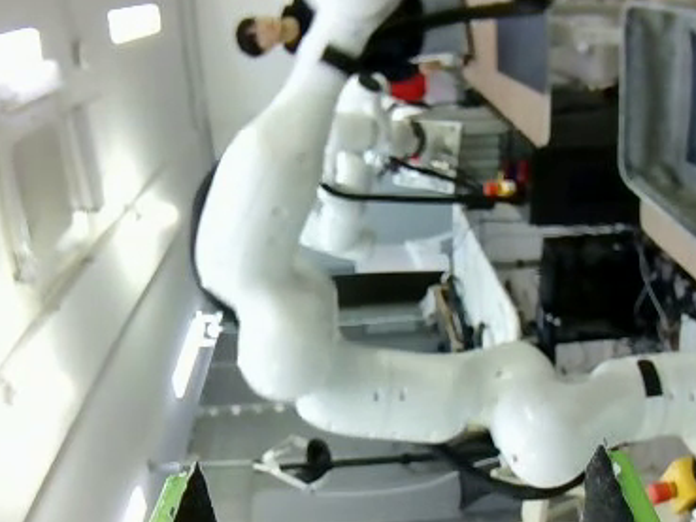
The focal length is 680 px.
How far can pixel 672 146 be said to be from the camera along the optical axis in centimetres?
77.9

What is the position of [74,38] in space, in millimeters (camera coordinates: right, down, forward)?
(-1392, -1148, 3239)

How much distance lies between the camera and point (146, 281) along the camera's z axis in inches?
163.00

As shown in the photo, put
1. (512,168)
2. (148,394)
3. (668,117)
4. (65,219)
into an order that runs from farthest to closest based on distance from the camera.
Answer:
(148,394), (65,219), (512,168), (668,117)

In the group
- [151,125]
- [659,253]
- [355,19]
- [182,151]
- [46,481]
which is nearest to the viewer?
[355,19]

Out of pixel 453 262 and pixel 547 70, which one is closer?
pixel 547 70

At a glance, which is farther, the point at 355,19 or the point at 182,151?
the point at 182,151

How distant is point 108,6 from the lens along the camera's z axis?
3.750m

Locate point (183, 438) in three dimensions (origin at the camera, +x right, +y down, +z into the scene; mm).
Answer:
(-1102, 1176, 4451)

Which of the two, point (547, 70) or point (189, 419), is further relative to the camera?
point (189, 419)

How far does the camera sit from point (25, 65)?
2703 mm

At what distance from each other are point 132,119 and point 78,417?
2009 millimetres

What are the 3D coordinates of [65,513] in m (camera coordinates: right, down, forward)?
(-1.191, 1.044, 2.606)

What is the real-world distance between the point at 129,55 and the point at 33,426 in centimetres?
257.1

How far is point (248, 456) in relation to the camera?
429.4 centimetres

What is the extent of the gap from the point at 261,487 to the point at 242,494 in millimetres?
126

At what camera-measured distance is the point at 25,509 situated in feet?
7.522

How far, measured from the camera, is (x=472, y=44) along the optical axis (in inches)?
102.08

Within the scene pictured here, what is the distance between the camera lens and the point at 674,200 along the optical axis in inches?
28.39

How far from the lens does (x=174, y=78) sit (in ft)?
17.045

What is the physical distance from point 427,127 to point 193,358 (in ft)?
10.583

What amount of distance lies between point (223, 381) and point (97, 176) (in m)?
2.105

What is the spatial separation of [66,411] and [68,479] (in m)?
0.297
